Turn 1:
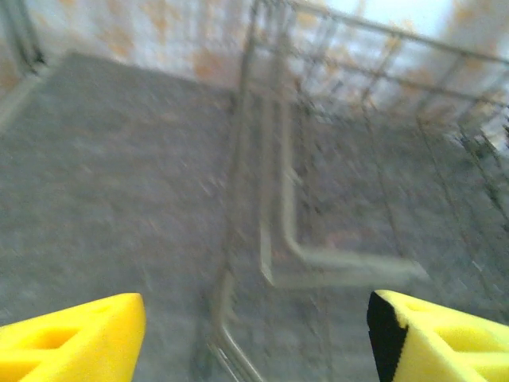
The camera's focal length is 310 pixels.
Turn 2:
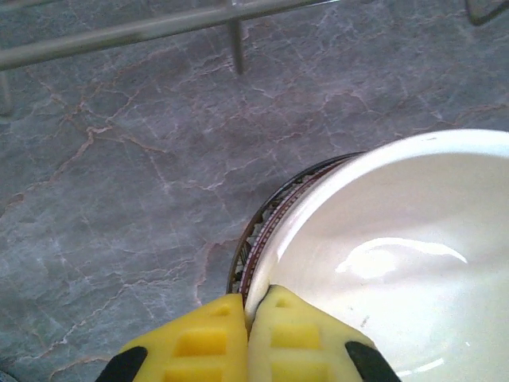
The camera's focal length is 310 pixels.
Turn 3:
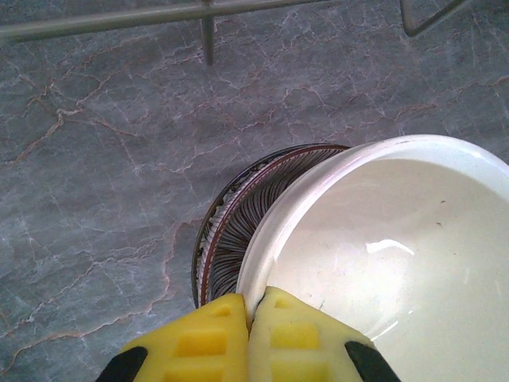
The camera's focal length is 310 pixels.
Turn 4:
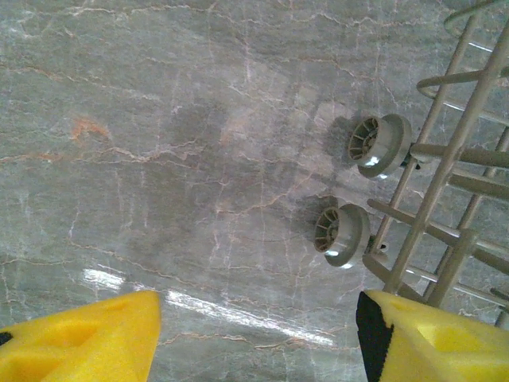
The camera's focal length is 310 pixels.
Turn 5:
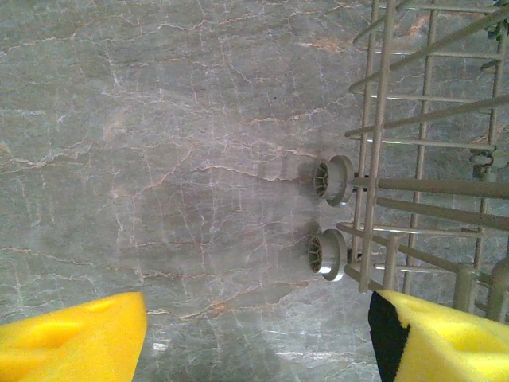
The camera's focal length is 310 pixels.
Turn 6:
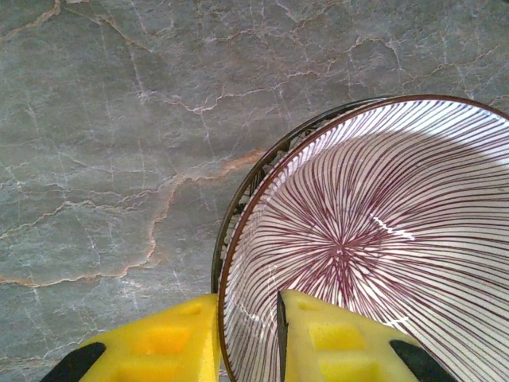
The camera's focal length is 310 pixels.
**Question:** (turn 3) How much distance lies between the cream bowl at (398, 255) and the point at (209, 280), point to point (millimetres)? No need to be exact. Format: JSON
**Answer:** {"estimate_mm": 86}

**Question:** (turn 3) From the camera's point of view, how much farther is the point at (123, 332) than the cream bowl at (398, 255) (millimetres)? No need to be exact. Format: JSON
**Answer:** {"estimate_mm": 48}

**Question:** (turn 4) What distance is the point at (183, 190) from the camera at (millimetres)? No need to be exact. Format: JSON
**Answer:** {"estimate_mm": 173}

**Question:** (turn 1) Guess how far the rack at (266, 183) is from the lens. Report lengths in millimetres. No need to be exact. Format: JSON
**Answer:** {"estimate_mm": 447}

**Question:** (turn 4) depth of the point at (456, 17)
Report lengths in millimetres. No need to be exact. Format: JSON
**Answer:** {"estimate_mm": 175}

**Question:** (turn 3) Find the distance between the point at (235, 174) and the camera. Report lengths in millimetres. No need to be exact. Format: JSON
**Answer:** {"estimate_mm": 194}

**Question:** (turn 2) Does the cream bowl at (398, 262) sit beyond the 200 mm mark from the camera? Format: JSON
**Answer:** {"estimate": false}

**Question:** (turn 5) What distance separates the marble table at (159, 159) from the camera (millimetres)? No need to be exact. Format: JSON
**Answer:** {"estimate_mm": 212}

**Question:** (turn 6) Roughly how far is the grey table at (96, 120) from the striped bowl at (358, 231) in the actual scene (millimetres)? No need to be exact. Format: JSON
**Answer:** {"estimate_mm": 125}

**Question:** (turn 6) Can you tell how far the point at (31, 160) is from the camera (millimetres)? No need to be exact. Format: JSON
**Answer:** {"estimate_mm": 143}

